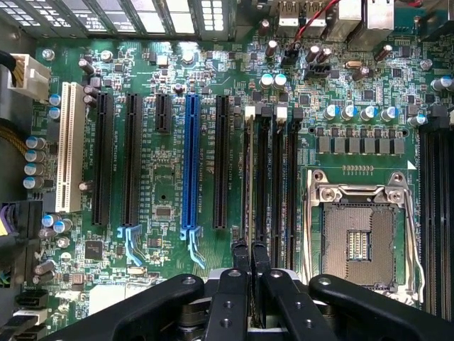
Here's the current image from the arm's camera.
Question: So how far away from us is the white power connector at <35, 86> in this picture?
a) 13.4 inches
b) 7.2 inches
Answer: b

